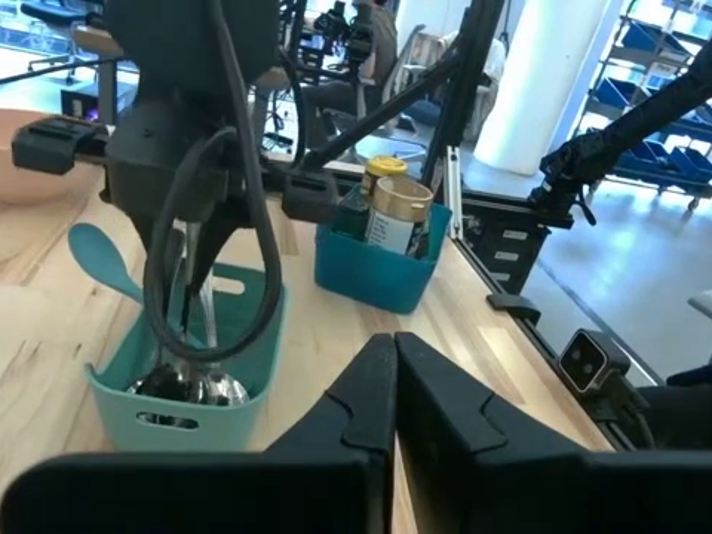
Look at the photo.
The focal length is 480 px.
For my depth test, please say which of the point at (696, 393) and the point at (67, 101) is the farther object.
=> the point at (67, 101)
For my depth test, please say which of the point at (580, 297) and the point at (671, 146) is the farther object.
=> the point at (671, 146)
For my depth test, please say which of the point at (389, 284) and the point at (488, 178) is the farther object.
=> the point at (488, 178)
